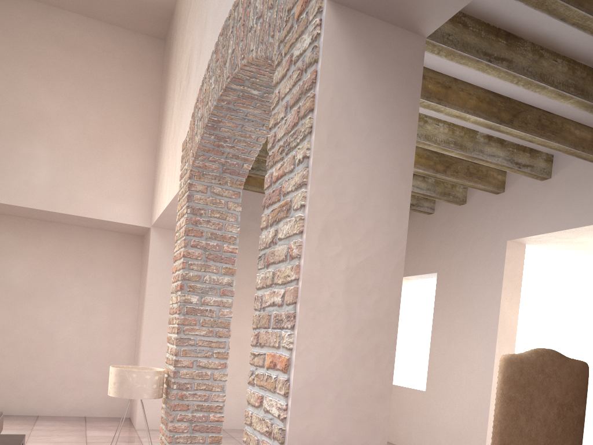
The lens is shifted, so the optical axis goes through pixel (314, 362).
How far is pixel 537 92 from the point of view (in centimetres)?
304

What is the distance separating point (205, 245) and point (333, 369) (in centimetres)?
233

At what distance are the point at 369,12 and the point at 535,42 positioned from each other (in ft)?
5.53

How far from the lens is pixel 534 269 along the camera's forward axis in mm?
8297

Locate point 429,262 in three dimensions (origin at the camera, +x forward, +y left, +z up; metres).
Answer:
(5.93, -1.30, 1.14)

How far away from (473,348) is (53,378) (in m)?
4.73

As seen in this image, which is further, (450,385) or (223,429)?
(223,429)

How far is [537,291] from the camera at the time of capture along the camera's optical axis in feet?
26.9

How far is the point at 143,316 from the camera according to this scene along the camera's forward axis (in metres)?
5.82

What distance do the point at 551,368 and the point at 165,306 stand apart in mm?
4212

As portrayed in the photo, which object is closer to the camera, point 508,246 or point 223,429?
point 508,246

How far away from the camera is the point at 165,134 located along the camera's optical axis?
202 inches

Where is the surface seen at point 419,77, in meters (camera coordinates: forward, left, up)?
(1.82, -0.37, 0.99)

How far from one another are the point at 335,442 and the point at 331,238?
0.69 metres

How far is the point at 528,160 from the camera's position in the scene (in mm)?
4327

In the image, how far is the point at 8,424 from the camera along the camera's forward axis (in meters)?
5.48

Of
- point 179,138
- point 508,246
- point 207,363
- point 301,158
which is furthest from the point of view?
point 508,246

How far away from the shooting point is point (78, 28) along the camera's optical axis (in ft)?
17.6

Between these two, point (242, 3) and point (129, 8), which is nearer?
point (242, 3)

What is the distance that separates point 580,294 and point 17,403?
749 centimetres

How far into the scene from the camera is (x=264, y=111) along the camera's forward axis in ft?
10.1

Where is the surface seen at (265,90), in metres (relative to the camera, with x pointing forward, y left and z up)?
(2.81, 0.26, 1.46)

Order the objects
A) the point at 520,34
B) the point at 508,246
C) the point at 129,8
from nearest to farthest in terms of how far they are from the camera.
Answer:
the point at 520,34 → the point at 508,246 → the point at 129,8
